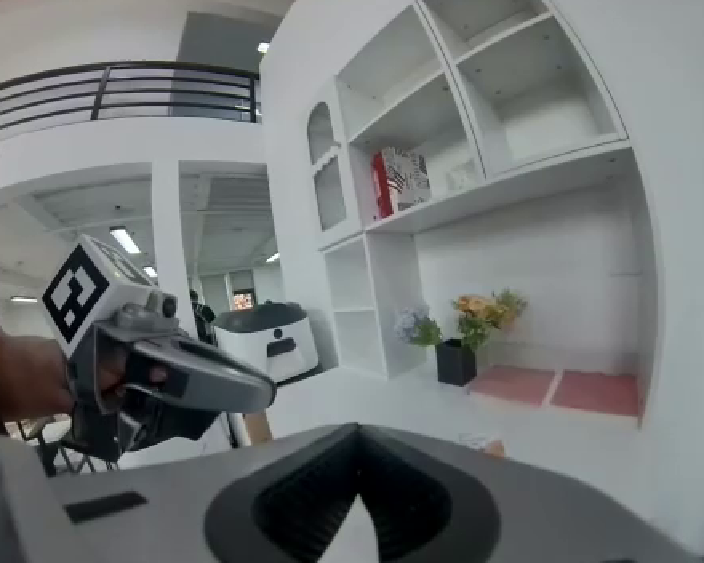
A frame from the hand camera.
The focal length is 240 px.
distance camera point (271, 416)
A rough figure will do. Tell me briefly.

The distance from the camera to point (271, 416) is 28in.

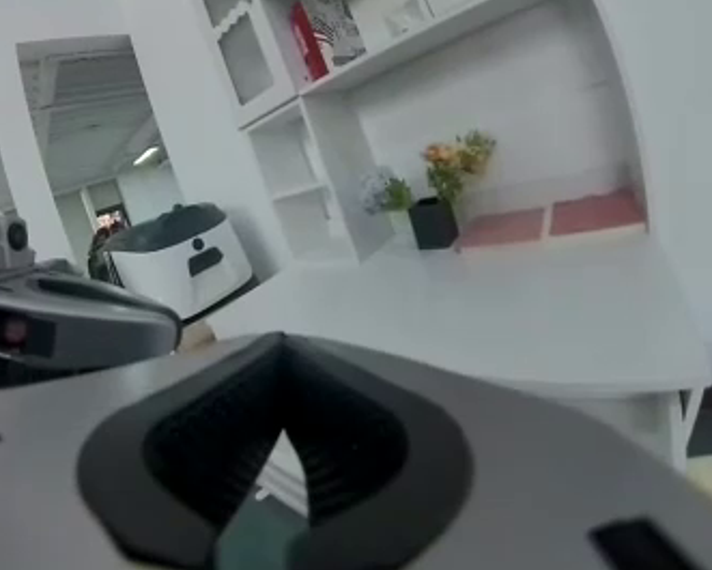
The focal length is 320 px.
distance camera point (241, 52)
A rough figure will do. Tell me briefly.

The distance from the camera to point (241, 52) is 30in.

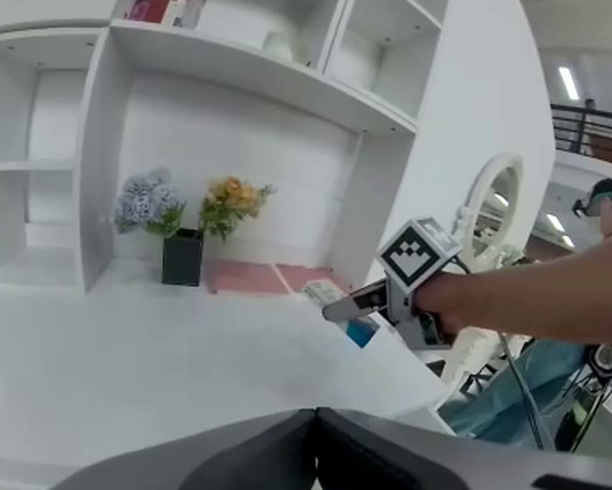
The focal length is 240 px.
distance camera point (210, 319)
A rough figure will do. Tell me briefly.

The distance from the camera to point (210, 319) is 18in.

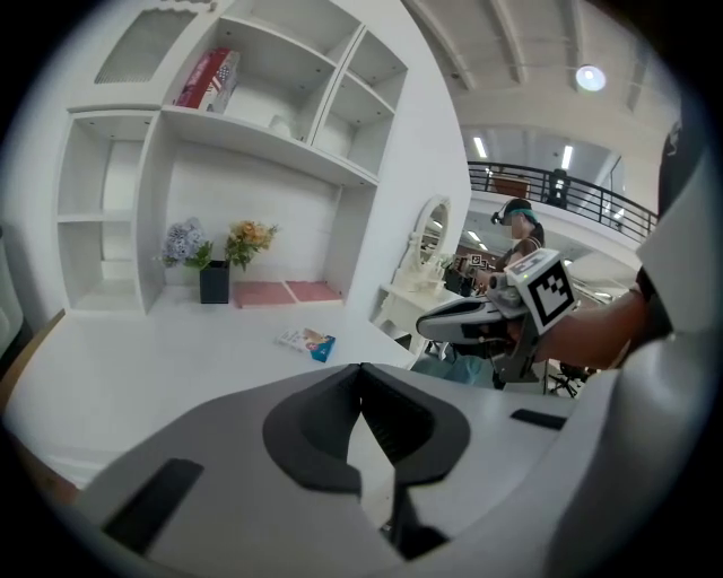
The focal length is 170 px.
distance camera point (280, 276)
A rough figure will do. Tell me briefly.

The distance from the camera to point (280, 276) is 29in.

